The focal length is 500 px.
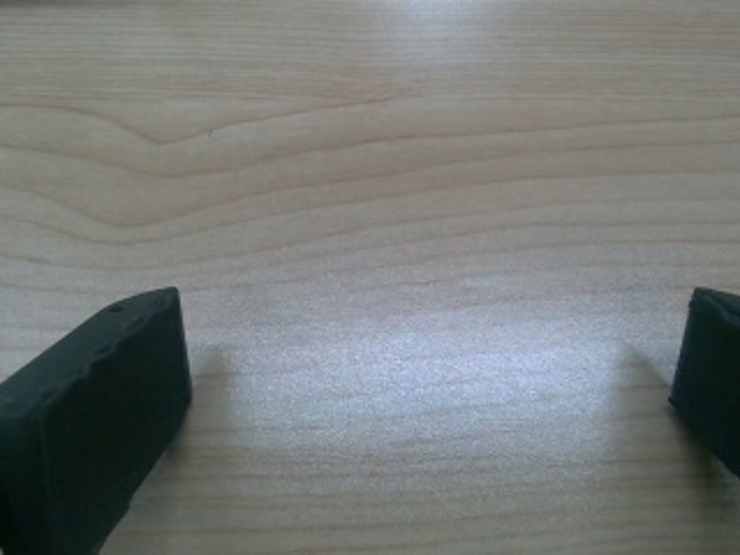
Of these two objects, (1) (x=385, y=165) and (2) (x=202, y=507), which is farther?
(1) (x=385, y=165)

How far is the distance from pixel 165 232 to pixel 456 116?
0.260 feet

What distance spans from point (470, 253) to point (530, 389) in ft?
0.108

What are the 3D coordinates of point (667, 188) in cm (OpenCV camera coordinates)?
(7.3, -2.2, 12.1)

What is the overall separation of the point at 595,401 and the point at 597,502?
0.019m

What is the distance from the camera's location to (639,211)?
4.67 inches

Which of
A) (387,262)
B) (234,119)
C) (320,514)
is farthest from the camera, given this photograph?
(234,119)

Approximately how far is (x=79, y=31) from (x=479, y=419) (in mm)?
157

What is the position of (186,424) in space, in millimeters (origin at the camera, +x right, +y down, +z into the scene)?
(-36, 29, 99)

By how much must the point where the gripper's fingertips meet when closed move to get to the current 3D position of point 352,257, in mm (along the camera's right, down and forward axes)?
(-16, -11, 3)

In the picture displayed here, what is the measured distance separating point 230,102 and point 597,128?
0.323 feet

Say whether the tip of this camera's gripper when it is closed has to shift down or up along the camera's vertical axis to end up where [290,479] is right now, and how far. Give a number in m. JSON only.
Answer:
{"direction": "down", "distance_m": 0.031}

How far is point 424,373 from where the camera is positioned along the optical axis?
4.04 inches

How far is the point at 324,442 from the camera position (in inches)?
3.82

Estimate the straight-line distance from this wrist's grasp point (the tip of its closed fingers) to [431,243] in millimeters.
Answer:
15

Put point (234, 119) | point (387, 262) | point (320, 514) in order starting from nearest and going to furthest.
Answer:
point (320, 514) → point (387, 262) → point (234, 119)

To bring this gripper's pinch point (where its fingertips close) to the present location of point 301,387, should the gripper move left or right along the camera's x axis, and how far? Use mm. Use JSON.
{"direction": "left", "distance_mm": 26}

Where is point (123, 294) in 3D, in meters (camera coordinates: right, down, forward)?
(-0.054, 0.004, 0.112)

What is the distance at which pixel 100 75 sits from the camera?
143 mm

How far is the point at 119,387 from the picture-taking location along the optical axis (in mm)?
67

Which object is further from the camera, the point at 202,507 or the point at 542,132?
the point at 542,132

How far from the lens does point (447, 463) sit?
0.095m

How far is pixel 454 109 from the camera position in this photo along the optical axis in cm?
13.4

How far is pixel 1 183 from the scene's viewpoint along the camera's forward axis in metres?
0.126

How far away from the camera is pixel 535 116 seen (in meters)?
0.132

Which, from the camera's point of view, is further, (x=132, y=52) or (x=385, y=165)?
(x=132, y=52)

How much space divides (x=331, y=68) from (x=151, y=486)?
11.3 cm
